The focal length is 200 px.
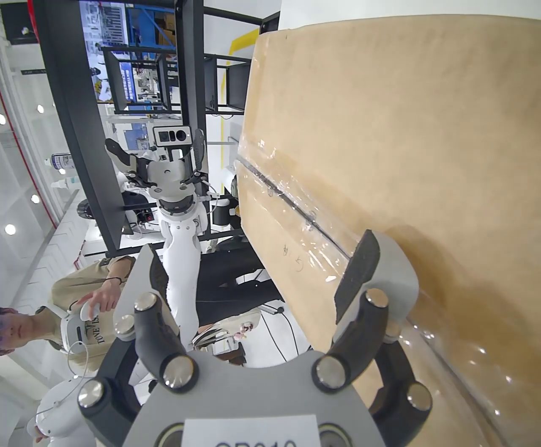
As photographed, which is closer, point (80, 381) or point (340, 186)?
point (340, 186)

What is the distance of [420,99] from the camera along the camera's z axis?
7.9 cm

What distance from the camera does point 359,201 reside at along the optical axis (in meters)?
0.119

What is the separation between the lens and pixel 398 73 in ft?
0.278

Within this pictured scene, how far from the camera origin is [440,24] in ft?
0.218

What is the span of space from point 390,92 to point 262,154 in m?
0.143

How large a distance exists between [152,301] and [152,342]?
0.016 meters

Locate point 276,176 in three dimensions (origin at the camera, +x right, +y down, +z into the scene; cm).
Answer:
(1.2, -4.5, 20.1)

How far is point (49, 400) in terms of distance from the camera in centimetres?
35.6

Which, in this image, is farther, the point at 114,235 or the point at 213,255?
the point at 213,255

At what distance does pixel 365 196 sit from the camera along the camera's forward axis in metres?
0.114

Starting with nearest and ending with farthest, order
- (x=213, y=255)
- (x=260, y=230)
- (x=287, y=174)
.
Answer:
(x=287, y=174) < (x=260, y=230) < (x=213, y=255)

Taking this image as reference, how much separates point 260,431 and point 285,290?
183 millimetres

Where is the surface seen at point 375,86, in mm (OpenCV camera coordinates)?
(56, -68, 96)

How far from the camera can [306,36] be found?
0.133 meters

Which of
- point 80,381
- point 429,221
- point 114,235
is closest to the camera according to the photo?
point 429,221

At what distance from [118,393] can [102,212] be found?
0.682 metres

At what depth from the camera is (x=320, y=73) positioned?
12.8 cm

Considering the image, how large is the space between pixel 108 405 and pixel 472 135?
5.69 inches

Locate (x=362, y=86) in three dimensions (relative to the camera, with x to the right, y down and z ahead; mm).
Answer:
(52, -72, 103)

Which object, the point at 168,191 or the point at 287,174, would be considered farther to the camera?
the point at 168,191

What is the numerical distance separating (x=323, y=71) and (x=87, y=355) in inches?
42.66

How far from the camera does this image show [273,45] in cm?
16.9
